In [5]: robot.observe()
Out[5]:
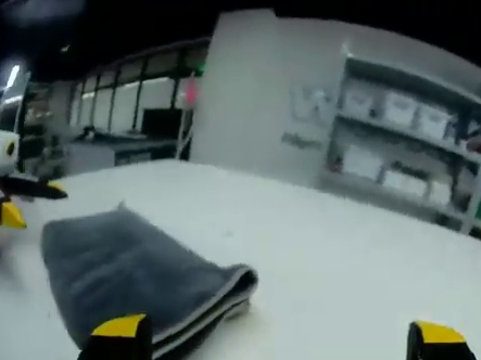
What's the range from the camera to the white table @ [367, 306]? I'd say 0.24 m.
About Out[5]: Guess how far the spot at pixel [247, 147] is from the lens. The camera is 2.79 m from the spot at pixel [247, 147].
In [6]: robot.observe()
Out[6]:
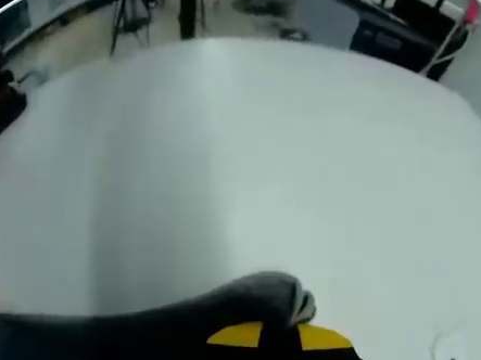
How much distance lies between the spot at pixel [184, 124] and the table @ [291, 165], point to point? roughly 0.10 m
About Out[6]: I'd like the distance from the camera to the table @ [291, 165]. It's 0.18 m away.
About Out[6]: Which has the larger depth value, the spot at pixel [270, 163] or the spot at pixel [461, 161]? It's the spot at pixel [461, 161].
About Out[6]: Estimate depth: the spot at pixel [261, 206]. The spot at pixel [261, 206] sits about 0.15 m away.
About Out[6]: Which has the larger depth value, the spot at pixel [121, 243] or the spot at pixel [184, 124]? The spot at pixel [184, 124] is more distant.
